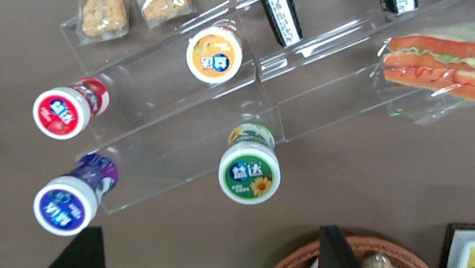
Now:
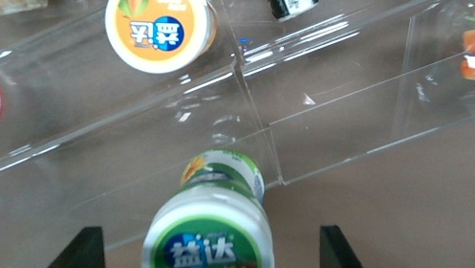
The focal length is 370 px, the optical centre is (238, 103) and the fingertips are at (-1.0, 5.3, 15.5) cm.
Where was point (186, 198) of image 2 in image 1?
[238, 147]
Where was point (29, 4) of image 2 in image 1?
[119, 33]
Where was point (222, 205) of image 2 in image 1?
[255, 149]
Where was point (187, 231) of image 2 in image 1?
[240, 161]
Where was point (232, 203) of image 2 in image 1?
[259, 148]
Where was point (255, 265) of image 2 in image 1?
[271, 176]
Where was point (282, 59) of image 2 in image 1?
[283, 71]
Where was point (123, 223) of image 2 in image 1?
[194, 166]
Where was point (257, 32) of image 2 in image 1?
[266, 42]
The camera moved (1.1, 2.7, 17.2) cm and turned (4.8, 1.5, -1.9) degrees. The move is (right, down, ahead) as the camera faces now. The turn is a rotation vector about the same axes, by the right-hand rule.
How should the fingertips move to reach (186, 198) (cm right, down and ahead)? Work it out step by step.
In image 1: (238, 147)
Lens distortion: small
Corrected for the turn = (238, 147) rotated by (-4.8, -1.5, 1.9) degrees = (226, 179)
Parallax in x = 226 - 186 = 40 px
Pixels from centre = 226 - 238 = -12 px
Depth = (focal length × move right - pixels from centre × move ahead) / parallax = (370 × 1.1 - (-12) × 17.2) / 40 = (407 - (-206.4)) / 40 = 613.4 / 40 = 15.3 cm
Right of the camera = (x - centre x) × depth / focal length = (186 - 238) × 15.3 / 370 = -2.2 cm
Down from the camera = (y - centre y) × depth / focal length = (198 - 103) × 15.3 / 370 = 3.9 cm
Offset = (right, down, depth) - fingertips = (-2.2, 3.9, 15.3) - (-1.0, 5.3, 15.5) = (-1.2, -1.4, -0.2) cm
Between the fingers? maybe
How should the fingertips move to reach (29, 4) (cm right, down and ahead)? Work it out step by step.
In image 1: (119, 33)
Lens distortion: small
Corrected for the turn = (119, 33) rotated by (-4.8, -1.5, 1.9) degrees = (112, 60)
Parallax in x = 112 - 29 = 83 px
Pixels from centre = 112 - 238 = -126 px
Depth = (focal length × move right - pixels from centre × move ahead) / parallax = (370 × 1.1 - (-126) × 17.2) / 83 = (407 - (-2167.2)) / 83 = 2574.2 / 83 = 31.0 cm
Right of the camera ≈ -17.7 cm
Down from the camera ≈ -8.4 cm
Offset = (right, down, depth) - fingertips = (-17.7, -8.4, 31.0) - (-1.0, 5.3, 15.5) = (-16.7, -13.7, 15.5) cm
Between the fingers? no
